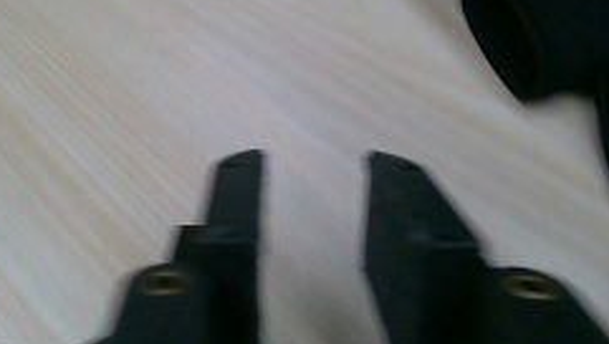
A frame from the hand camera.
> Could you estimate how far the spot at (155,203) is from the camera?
14.4 centimeters
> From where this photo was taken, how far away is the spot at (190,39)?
16.8 centimeters
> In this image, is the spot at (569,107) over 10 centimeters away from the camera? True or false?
true
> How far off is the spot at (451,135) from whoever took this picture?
15.4 centimeters
